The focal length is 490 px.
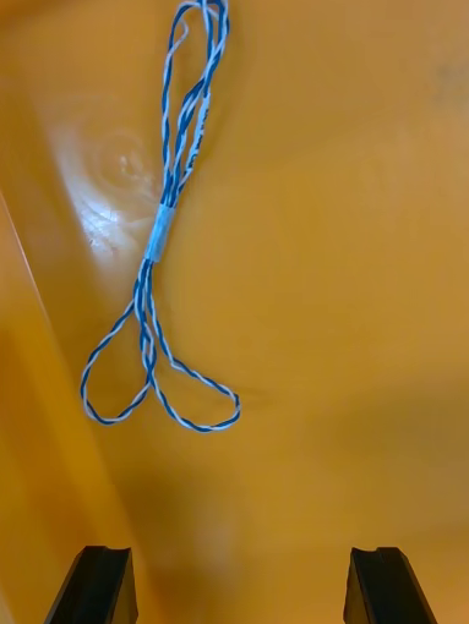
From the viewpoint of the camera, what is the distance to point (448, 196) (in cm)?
15.6

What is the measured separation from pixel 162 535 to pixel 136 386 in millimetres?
65

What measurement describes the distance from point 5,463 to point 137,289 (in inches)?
2.75

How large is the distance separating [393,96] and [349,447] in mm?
121

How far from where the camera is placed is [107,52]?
0.533 feet

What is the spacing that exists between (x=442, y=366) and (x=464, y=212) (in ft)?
0.17

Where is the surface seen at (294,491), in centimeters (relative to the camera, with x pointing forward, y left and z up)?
(18.4, -2.3, -6.9)

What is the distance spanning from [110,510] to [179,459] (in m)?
0.04

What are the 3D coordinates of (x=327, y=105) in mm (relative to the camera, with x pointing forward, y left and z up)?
(156, -30, 66)

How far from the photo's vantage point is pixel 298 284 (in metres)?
0.17

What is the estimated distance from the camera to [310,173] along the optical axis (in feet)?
0.53

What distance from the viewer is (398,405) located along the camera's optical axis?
0.17 m

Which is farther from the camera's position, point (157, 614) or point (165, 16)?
point (157, 614)

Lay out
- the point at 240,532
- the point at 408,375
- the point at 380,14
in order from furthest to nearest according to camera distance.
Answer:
the point at 240,532, the point at 408,375, the point at 380,14

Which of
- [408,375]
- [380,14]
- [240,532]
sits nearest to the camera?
[380,14]

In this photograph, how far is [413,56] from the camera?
150 mm

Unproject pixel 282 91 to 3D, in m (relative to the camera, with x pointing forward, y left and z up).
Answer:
(0.157, -0.015, 0.071)

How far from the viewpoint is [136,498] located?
0.19 metres

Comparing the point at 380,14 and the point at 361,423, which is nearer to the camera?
the point at 380,14

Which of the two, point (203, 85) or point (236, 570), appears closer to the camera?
point (203, 85)

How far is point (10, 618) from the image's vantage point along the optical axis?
0.13 metres

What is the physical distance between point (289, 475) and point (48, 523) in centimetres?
8.7

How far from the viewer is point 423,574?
7.25 inches
